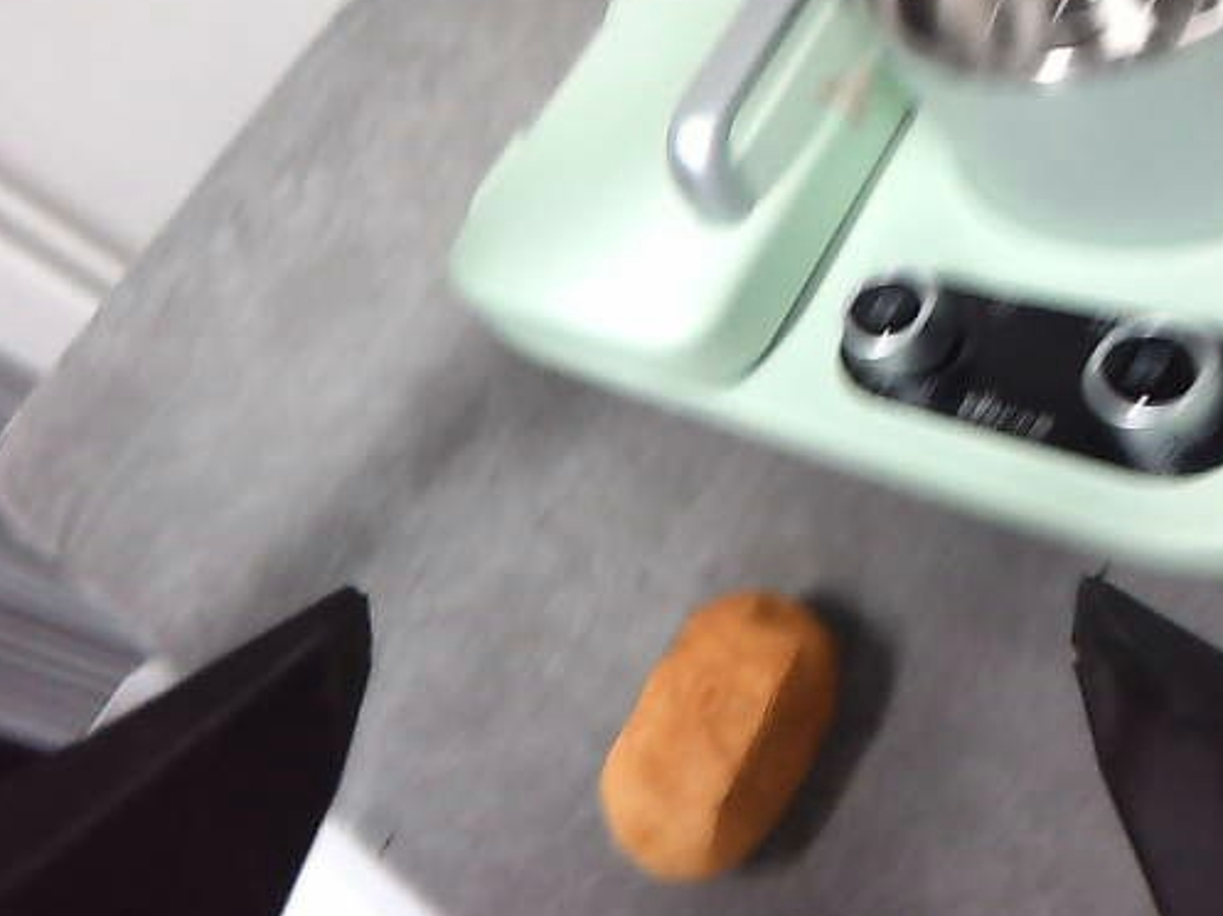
The tan potato: how long? A rough figure will do.

4 inches

What's the grasp width for the tan potato? A rough figure will do.

2 inches

Tell me the distance between the camera and the side handle at (705, 161). A rough figure will do.

15 inches

